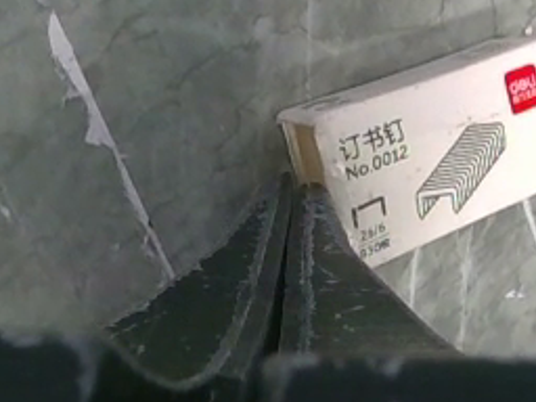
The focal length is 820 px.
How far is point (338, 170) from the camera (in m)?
0.139
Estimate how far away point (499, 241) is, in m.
0.186
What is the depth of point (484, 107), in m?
0.153
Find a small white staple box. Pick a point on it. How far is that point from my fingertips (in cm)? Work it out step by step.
Where the fingertips would meet: pixel (295, 199), depth ≈ 14.9 cm
Small white staple box: pixel (426, 149), depth ≈ 14.8 cm
Ahead = object depth - fingertip depth = 14.8 - 14.9 = -0.1 cm
Right of the fingertips ≈ 2.4 cm
Down from the fingertips ≈ -0.9 cm
Straight-line distance = √(ahead² + right² + down²) = √((-0.1)² + 2.4² + (-0.9)²) = 2.6 cm
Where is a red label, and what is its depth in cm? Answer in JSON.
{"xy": [524, 84], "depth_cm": 15.8}
